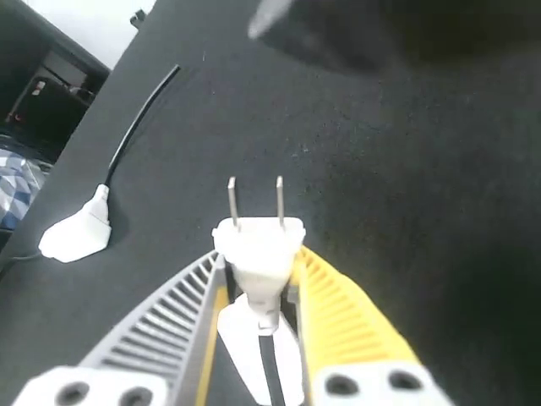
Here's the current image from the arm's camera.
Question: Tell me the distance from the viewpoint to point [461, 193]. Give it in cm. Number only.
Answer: 18.8

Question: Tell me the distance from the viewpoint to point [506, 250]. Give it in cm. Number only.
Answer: 16.9

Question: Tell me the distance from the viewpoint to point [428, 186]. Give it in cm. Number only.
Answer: 19.8

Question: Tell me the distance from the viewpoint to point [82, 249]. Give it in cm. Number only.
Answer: 30.0

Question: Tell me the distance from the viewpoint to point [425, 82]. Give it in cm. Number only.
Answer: 22.4

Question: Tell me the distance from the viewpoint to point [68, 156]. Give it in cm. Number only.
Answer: 39.5

